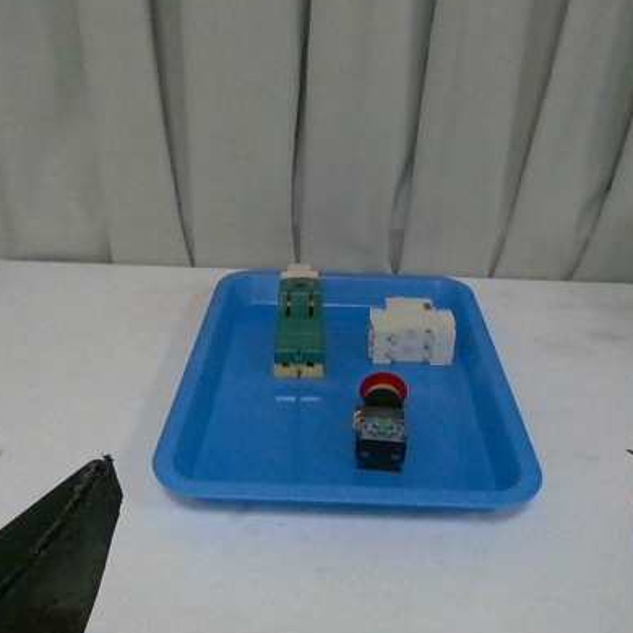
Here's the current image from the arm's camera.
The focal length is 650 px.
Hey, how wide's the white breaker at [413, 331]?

around 0.076 metres

